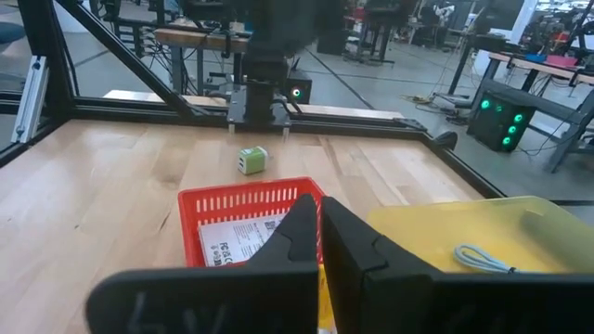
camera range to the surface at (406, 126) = 71.2 centimetres
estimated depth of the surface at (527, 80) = 353.5 centimetres
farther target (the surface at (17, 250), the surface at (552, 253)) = the surface at (552, 253)
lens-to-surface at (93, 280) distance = 26.8 centimetres
